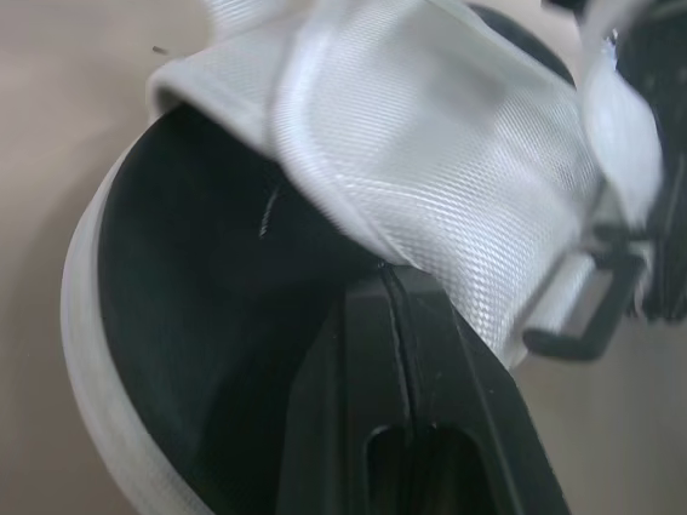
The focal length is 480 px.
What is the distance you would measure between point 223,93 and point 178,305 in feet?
0.149

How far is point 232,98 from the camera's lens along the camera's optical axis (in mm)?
100

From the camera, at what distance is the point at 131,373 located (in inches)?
3.18

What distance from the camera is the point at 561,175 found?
0.382 feet

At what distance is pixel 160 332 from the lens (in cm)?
8.8

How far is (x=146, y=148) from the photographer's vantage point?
104 mm

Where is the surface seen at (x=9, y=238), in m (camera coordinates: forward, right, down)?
(0.109, -0.077, -0.004)

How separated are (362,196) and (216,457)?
0.053 m

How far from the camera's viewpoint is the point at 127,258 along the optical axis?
0.091 m

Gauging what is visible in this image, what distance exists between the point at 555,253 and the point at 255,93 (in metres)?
0.075

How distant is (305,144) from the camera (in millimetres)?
96

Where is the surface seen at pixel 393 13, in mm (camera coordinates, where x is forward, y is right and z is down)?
(127, 13, -65)

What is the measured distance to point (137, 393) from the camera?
79mm

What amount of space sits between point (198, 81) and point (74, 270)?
1.85 inches

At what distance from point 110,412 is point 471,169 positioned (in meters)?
0.086

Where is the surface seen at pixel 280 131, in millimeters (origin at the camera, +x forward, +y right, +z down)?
(96, -13, -25)

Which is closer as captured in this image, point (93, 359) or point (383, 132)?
point (93, 359)

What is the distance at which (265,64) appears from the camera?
0.108m

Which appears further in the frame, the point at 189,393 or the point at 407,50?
the point at 407,50

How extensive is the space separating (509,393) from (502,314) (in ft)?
0.119
